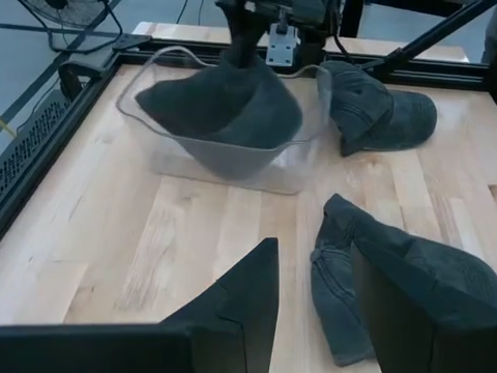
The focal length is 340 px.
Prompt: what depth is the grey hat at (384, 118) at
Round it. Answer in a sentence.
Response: The camera sees the grey hat at (384, 118) at a depth of 20 in.

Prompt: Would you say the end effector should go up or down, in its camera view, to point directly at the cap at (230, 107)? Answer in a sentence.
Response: In this camera frame, the fingers aim at the cap at (230, 107) once they move up.

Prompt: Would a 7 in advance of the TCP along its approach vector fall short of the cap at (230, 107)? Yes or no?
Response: Yes

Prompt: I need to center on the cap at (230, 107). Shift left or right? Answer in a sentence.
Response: Measured against the claw, the cap at (230, 107) lies left.

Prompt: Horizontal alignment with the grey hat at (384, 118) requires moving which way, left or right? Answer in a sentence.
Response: In this image, the grey hat at (384, 118) sits on the gripper's right.

